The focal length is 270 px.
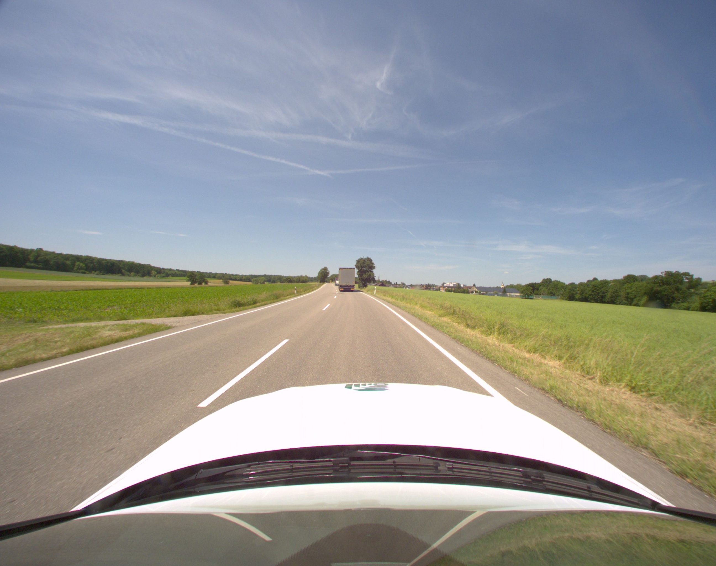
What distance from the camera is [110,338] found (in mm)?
7271

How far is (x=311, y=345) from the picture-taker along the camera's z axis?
258 inches

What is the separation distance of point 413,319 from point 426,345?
15.9 feet

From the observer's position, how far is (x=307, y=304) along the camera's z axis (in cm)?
1937

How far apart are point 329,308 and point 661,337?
1491 centimetres

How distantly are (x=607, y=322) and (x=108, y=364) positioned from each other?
22.5 meters

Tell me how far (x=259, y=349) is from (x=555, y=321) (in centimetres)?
1538

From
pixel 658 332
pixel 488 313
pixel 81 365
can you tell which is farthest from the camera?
pixel 488 313

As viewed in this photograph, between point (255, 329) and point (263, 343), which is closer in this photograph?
point (263, 343)

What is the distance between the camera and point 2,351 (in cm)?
822

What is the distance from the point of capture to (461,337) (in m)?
7.41

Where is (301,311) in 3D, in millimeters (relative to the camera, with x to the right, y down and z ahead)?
(-3357, 1623, 14526)

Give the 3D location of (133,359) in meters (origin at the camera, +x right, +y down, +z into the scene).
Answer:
(-4.85, 1.63, 5.67)

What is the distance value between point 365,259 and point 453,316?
218ft

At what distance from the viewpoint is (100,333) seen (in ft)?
30.3

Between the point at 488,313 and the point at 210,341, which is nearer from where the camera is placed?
the point at 210,341

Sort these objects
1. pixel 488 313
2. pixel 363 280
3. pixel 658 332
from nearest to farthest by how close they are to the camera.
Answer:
pixel 658 332
pixel 488 313
pixel 363 280

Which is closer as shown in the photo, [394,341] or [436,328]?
[394,341]

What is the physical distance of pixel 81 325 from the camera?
451 inches

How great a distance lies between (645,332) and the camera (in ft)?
39.6

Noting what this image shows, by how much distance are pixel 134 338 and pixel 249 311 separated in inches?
266

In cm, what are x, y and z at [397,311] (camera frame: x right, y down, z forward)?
(179, 156, 1416)

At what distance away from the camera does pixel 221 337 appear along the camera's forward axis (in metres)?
7.84
